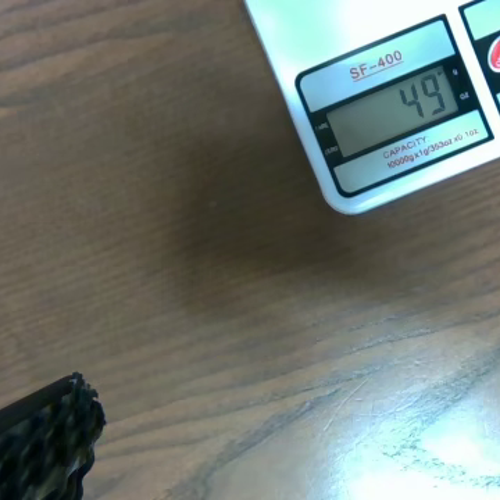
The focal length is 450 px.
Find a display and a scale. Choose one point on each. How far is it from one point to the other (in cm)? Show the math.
Display: at (409, 104), depth ≈ 18.4 cm
Scale: at (431, 84), depth ≈ 18.4 cm
Offset across the image ≈ 1.2 cm
Depth offset = 18.4 − 18.4 = 0.0 cm
Total distance = √(offset across the image² + depth offset²) = √(1.2² + 0.0²) = 1.2 cm
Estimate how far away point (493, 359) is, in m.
0.191
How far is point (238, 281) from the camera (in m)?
0.200
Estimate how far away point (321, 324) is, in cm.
19.7
